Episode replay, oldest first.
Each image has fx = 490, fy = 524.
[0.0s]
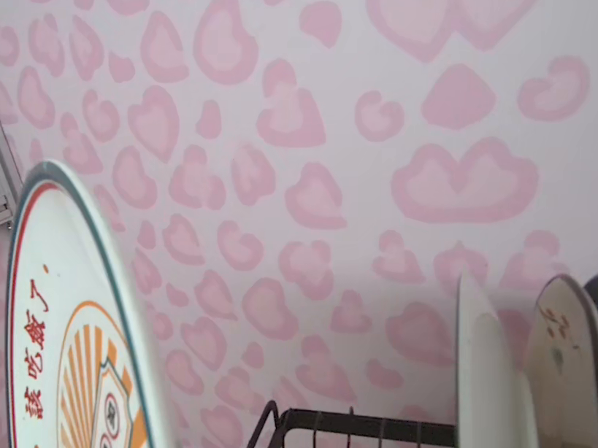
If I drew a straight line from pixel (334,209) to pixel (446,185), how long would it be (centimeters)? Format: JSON {"value_cm": 9.8}
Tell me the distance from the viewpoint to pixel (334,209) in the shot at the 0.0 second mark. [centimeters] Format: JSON {"value_cm": 48.3}
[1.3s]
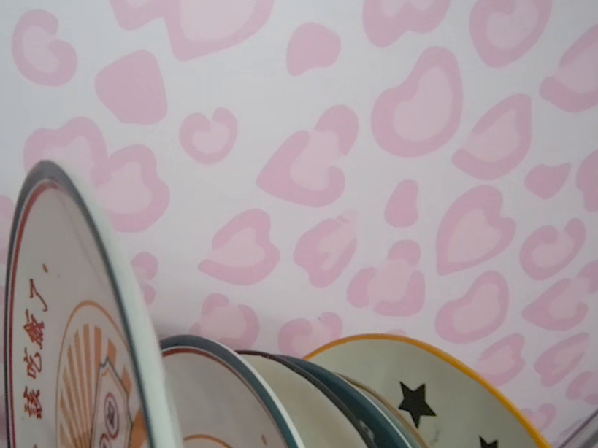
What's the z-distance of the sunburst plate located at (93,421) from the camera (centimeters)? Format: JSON {"value_cm": 13.1}
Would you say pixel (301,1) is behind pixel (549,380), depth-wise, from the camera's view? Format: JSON {"value": false}
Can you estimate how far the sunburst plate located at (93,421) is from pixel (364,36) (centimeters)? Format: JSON {"value_cm": 30.7}
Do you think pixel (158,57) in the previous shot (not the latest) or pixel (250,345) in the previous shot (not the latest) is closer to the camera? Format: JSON {"value": "pixel (158,57) in the previous shot (not the latest)"}
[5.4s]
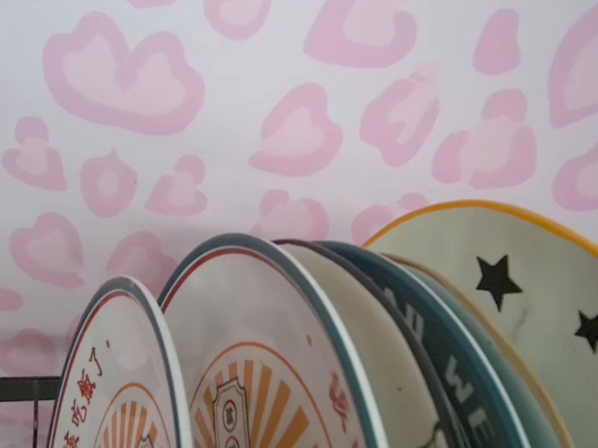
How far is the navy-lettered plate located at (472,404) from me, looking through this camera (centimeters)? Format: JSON {"value_cm": 14.8}
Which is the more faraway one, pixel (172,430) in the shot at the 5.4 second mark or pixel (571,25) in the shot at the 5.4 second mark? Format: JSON {"value": "pixel (571,25) in the shot at the 5.4 second mark"}
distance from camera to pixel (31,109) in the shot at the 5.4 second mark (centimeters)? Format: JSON {"value_cm": 30.1}
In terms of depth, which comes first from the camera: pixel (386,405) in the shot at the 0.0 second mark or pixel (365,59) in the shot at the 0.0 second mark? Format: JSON {"value": "pixel (365,59) in the shot at the 0.0 second mark"}
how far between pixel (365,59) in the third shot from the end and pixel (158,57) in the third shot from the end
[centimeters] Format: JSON {"value_cm": 21.5}
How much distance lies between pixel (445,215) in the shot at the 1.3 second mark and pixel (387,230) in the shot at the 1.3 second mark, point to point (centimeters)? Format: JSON {"value_cm": 5.0}
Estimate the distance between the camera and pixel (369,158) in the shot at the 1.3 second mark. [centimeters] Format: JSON {"value_cm": 39.9}
